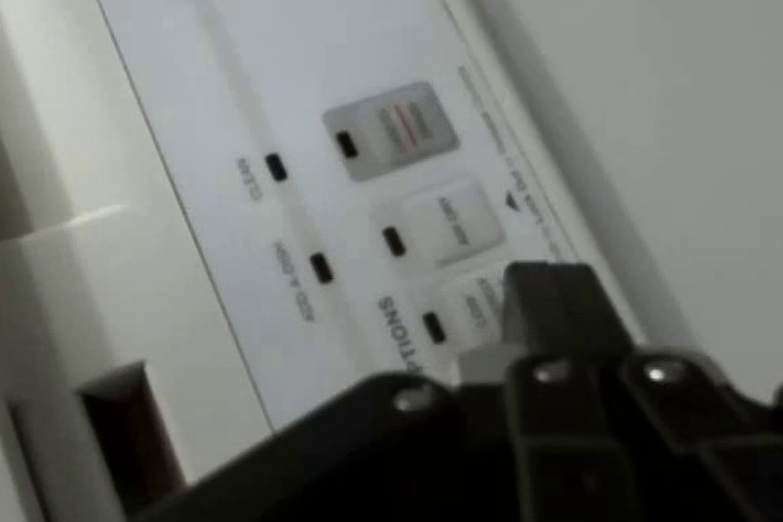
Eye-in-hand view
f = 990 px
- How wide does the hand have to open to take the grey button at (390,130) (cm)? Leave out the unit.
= 1.7
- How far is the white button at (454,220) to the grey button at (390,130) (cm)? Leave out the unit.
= 2.3
